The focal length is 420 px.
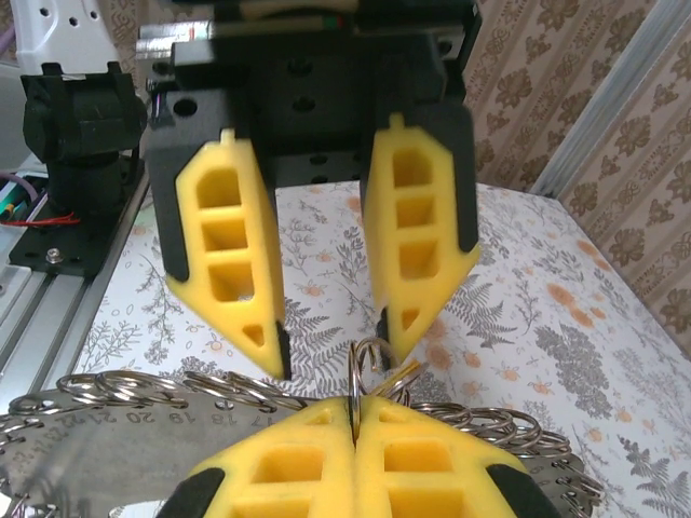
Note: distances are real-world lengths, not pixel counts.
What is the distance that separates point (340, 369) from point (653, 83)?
0.73 m

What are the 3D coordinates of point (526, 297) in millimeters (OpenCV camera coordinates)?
(234, 51, 554)

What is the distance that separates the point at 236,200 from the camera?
0.388 feet

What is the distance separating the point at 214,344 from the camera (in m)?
0.37

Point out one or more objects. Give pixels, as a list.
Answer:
- keyring (374, 342)

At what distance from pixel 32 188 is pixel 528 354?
0.57m

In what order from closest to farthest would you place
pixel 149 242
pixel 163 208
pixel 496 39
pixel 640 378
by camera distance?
pixel 163 208 → pixel 149 242 → pixel 640 378 → pixel 496 39

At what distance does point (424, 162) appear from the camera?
0.11 metres

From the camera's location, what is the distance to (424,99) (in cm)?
11.0

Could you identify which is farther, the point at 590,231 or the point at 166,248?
the point at 590,231

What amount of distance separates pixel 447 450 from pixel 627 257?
0.79m

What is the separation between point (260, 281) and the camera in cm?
10.7

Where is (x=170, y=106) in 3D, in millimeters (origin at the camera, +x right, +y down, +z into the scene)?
(-46, -39, 108)

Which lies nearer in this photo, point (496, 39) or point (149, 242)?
point (149, 242)

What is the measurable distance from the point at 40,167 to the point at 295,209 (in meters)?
0.29

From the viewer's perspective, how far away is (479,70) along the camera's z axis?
717 mm

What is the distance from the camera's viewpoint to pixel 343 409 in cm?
8.2

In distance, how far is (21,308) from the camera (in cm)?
34.0
